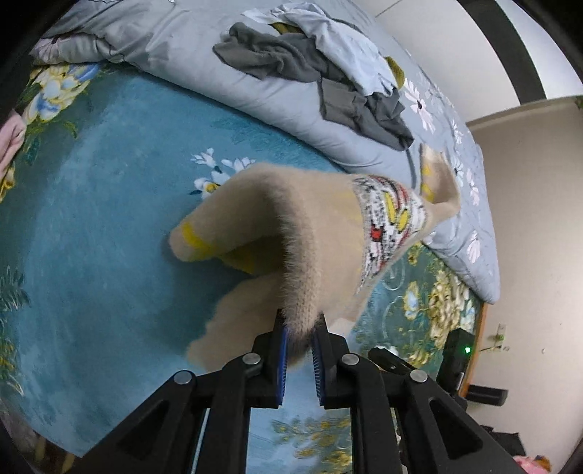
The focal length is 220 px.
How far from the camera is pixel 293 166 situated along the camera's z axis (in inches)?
13.37

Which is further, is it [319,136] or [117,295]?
[319,136]

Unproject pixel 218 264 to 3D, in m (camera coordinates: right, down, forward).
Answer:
(-0.097, 0.014, 0.276)

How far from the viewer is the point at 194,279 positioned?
0.261 m

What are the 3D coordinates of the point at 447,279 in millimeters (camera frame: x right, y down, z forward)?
(515, 83, 624)

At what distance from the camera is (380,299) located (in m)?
0.428

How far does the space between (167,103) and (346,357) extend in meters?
0.372

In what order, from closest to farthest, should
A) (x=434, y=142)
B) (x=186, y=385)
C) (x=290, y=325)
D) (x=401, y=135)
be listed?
(x=186, y=385) < (x=290, y=325) < (x=401, y=135) < (x=434, y=142)

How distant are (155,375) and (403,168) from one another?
0.588 m

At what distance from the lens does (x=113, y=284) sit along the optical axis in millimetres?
207

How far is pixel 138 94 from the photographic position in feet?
0.696

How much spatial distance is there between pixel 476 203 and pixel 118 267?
1.215m

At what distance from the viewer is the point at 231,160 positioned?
0.289 meters

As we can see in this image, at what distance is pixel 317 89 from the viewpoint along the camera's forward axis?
0.299 meters

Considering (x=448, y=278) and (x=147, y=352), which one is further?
(x=448, y=278)

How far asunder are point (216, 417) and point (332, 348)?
0.180ft

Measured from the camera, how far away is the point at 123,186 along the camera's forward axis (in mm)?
216
